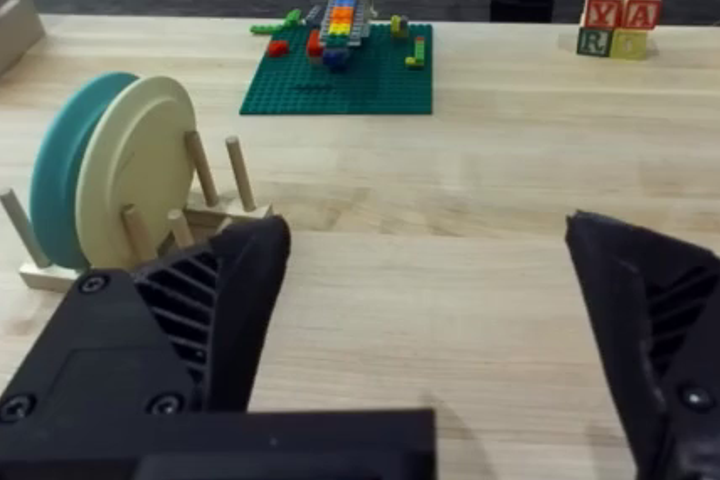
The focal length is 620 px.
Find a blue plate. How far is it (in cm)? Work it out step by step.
Pixel: (56, 172)
Endpoints: (49, 259), (97, 78)
Size in pixels = sqrt((97 - 49)^2 + (259 - 78)^2) = 187 px
Actual size: about 9.7 cm
Distance from the camera = focal length * actual size / size in pixels = 620 * 9.7 / 187 = 32.2 cm
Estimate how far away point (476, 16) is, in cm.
259.3
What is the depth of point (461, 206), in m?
0.426
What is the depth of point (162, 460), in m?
0.092
